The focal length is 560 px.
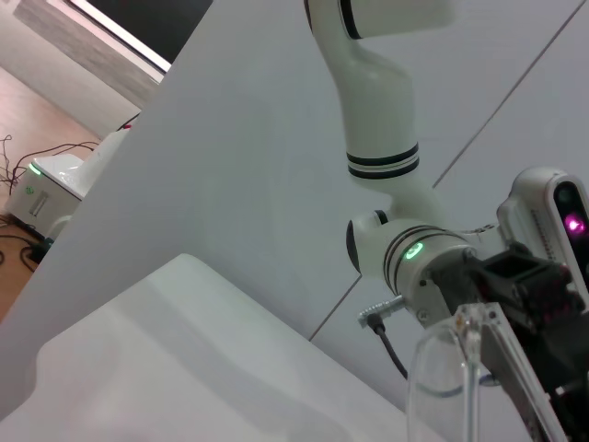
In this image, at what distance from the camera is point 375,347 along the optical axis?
0.759 m

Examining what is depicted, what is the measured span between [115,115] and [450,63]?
2.136 meters

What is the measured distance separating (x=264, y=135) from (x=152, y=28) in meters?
2.452

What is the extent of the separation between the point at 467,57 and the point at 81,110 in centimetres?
227.1

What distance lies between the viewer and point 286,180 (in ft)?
2.377

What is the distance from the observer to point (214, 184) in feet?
2.401

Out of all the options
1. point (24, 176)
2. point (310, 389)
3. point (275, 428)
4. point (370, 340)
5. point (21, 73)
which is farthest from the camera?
point (21, 73)

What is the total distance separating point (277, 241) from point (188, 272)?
0.422ft

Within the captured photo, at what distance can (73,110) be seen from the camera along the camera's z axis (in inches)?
102.11

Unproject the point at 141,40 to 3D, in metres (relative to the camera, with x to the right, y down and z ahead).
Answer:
(-0.823, -0.938, 2.899)

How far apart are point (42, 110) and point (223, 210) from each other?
1.909 m

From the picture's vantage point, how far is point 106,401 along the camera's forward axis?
391 mm

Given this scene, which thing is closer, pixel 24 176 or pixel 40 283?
pixel 40 283

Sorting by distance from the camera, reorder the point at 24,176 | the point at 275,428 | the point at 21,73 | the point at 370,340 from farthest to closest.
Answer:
the point at 21,73
the point at 24,176
the point at 370,340
the point at 275,428

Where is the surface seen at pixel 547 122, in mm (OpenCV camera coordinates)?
(300, -123, 686)

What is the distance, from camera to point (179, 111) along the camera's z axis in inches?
28.28

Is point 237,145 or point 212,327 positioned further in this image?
point 237,145

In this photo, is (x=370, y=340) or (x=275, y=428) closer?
(x=275, y=428)

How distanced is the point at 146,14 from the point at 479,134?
2589 millimetres

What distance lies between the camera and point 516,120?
27.09 inches

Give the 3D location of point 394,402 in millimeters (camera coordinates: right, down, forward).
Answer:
(129, 248, 772)

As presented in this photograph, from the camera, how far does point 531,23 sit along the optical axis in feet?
2.189

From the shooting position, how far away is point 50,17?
2883 mm
